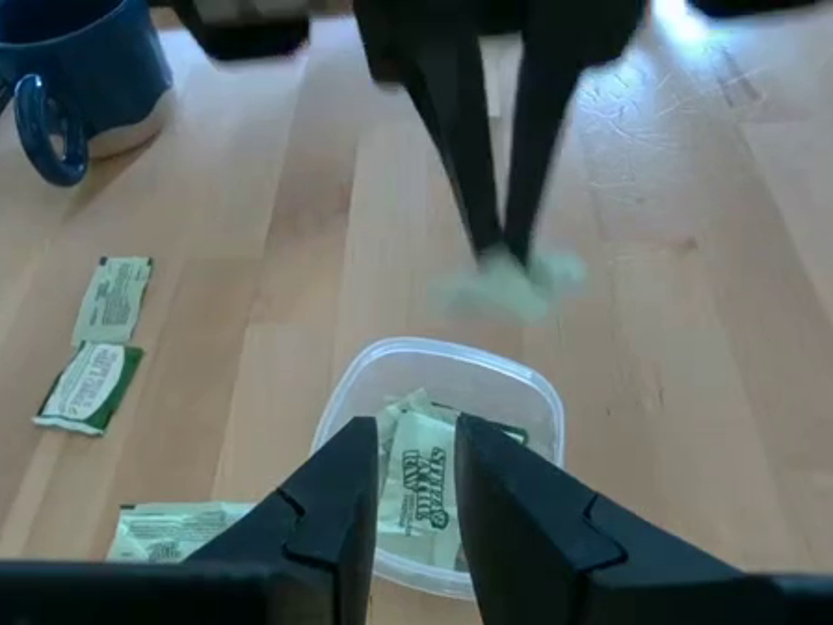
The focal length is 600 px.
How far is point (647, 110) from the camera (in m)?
0.393
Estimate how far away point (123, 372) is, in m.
0.311
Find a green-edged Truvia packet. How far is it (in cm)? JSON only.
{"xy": [88, 389], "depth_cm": 30.6}
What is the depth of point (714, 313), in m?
0.296
